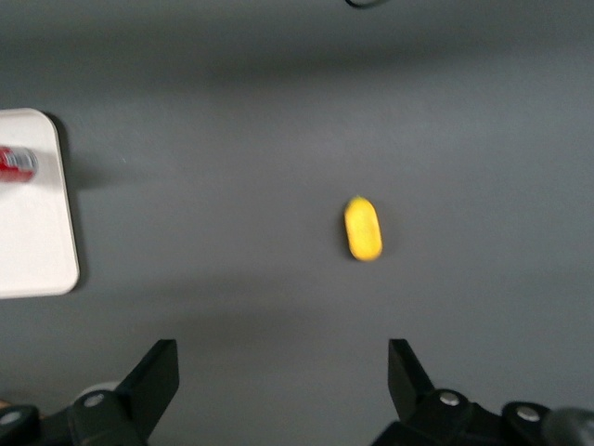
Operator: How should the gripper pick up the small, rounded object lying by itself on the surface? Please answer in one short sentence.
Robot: The gripper should close gently across its narrower sides and then lift it straight up.
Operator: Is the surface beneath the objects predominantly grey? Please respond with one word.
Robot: Yes
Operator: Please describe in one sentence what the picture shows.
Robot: The picture shows a grey surface bearing a small yellow rounded object and, at the left edge, a white tray-like item with a red cylindrical object on it, while black gripper fingers are visible along the bottom.
Operator: Tell me how far it is between the point at (106, 256) and the tray at (37, 242).
Robot: 0.104 m
